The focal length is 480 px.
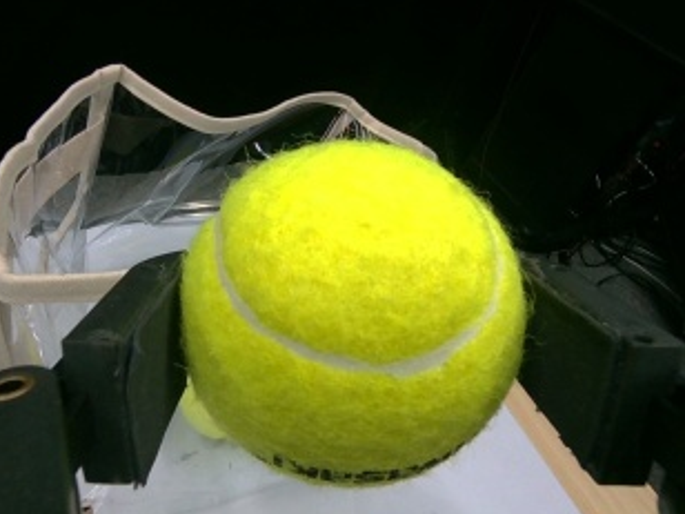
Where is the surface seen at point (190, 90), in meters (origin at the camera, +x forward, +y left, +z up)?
(1.194, 0.387, 0.423)

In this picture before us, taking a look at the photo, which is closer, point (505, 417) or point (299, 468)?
point (299, 468)

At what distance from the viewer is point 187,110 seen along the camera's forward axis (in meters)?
0.278

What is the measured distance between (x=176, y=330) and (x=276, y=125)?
319 millimetres

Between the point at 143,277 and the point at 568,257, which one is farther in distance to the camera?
the point at 568,257

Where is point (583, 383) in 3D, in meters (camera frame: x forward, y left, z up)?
(0.073, -0.035, -0.019)

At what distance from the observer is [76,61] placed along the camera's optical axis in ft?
3.378

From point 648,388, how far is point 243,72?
50.67 inches

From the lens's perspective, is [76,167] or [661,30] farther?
[661,30]

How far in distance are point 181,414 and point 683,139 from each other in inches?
71.41

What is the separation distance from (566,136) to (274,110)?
4.339 feet

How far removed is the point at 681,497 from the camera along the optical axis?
6.5cm

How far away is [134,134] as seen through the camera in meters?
0.311

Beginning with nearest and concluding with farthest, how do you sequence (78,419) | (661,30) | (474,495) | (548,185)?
(78,419) < (474,495) < (661,30) < (548,185)

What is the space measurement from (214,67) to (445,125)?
2.413 feet

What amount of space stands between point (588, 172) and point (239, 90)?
3.424 feet

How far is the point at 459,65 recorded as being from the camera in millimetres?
1392

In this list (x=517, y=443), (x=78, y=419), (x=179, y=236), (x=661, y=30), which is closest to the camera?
(x=78, y=419)

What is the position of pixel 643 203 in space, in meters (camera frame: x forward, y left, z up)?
(1.792, -1.065, 0.190)

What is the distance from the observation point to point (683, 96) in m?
1.548

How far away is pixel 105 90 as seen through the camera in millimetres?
268

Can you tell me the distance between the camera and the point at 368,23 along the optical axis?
49.28 inches

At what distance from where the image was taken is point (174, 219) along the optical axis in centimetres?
44.0
